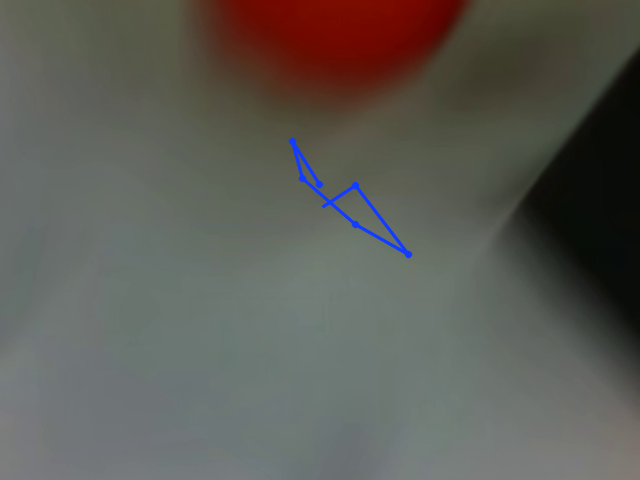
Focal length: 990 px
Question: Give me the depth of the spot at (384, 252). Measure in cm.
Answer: 30.3 centimeters.

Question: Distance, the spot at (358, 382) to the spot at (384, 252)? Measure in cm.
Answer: 4.1 centimeters.

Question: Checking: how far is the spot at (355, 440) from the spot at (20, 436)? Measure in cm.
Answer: 9.7 centimeters.

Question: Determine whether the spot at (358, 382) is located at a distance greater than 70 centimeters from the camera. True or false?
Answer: False.

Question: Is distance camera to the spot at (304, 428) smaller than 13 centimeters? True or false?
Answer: False.

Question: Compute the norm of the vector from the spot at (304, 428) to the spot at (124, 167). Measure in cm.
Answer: 9.7 centimeters.

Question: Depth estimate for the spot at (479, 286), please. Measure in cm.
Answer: 30.2 centimeters.

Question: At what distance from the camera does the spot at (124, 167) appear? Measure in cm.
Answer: 30.6 centimeters.

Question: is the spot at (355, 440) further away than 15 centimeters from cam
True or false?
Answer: True.

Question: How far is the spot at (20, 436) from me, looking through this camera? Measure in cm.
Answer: 28.5 centimeters.

